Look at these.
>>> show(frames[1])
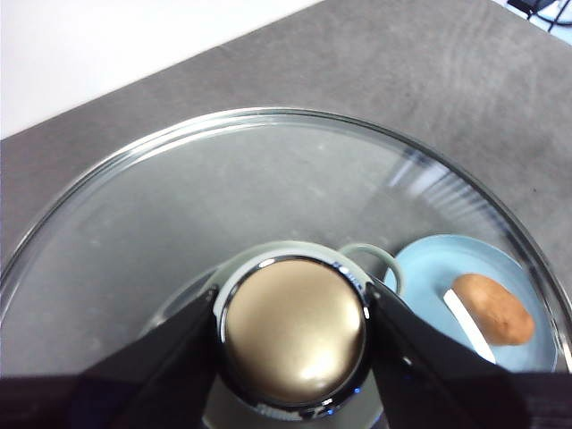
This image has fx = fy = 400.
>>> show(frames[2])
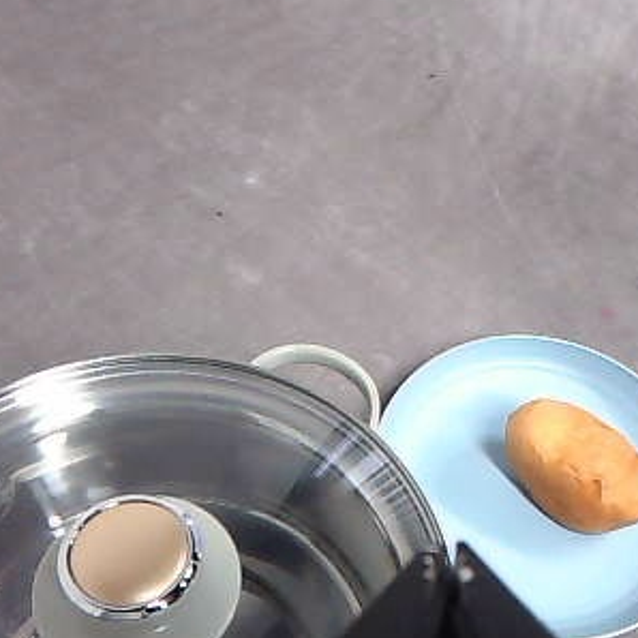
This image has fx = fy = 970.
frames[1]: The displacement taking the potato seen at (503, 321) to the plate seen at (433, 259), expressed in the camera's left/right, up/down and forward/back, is 0.041 m left, 0.054 m up and 0.087 m forward.
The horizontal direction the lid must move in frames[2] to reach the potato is right.
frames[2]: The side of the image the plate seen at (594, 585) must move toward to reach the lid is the left.
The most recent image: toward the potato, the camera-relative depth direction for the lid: farther
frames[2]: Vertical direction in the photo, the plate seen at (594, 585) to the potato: up.
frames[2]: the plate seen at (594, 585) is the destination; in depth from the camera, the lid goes farther
